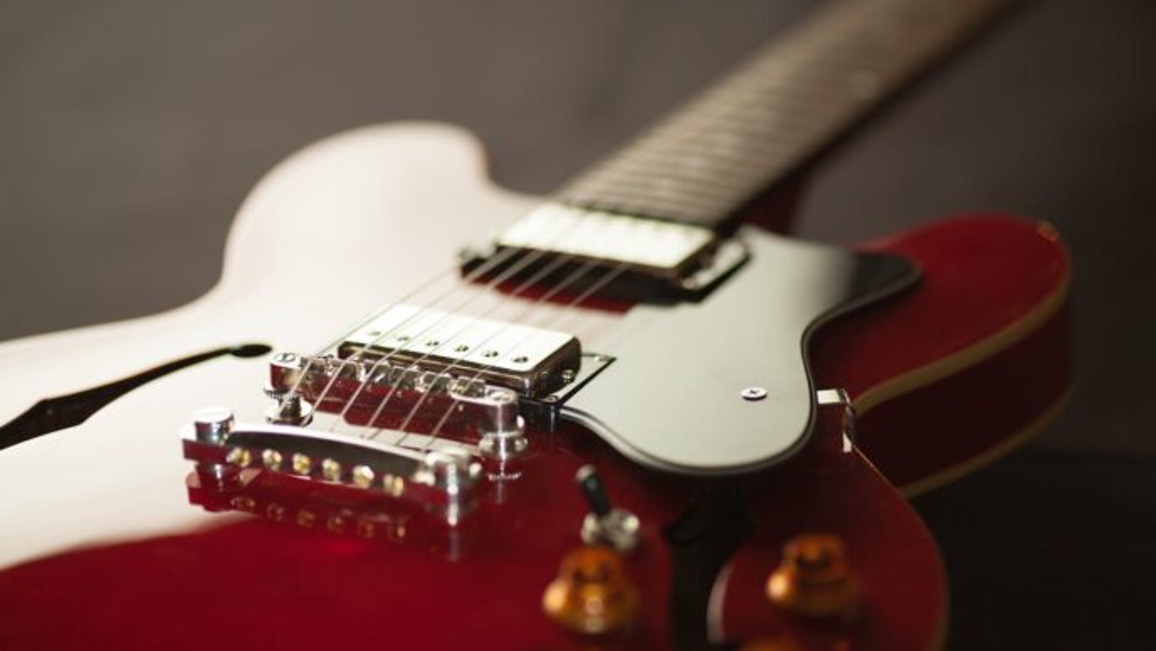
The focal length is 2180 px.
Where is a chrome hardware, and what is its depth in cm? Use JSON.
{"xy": [335, 461], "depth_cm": 60.0}
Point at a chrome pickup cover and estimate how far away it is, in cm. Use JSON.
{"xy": [467, 349], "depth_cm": 65.3}
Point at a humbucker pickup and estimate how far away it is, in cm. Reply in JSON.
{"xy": [617, 248], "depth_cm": 74.0}
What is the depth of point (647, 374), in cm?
64.6
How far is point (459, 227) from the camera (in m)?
0.784
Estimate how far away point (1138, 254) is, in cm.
90.8
